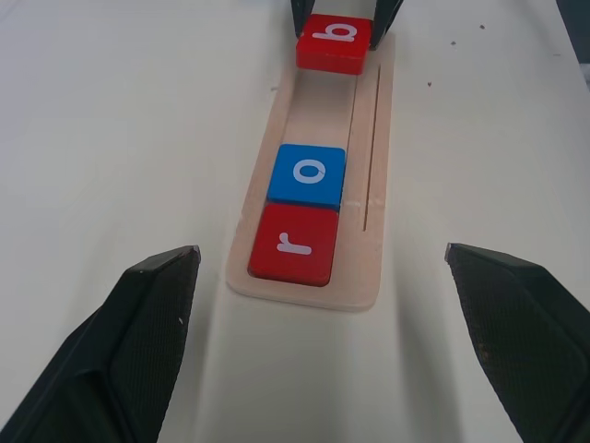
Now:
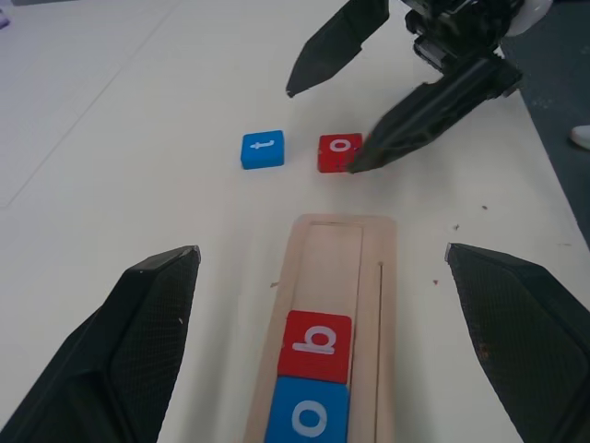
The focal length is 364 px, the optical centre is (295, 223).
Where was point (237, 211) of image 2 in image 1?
[238, 35]
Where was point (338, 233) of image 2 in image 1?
hidden
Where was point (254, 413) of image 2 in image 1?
[256, 179]
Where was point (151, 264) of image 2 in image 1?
on the gripper
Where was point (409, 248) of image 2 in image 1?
[410, 64]
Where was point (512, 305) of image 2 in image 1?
on the gripper
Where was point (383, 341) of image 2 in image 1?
[380, 127]
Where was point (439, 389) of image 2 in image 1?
[429, 169]
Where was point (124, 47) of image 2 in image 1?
out of view
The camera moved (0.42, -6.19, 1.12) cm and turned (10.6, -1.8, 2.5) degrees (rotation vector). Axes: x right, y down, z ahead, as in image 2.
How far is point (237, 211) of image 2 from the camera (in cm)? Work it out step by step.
In image 1: (238, 35)
Lens distortion: small
Without the rotation = (238, 35) rotated by (-10.6, 1.8, -2.5) degrees = (247, 116)
Parallax in y = 116 − 211 = -95 px
Pixels from centre = 116 − 223 = -107 px
Depth = (focal length × move down − pixels from centre × move ahead) ÷ parallax = (364 × (-6.19) − (-107) × 1.12) ÷ (-95) = (-2253.16 − (-119.84)) ÷ (-95) = -2133.32 ÷ (-95) = 22.5 cm
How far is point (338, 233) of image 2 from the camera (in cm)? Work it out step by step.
In image 1: hidden, so can't triangulate
Estimated depth ≈ 19.1 cm
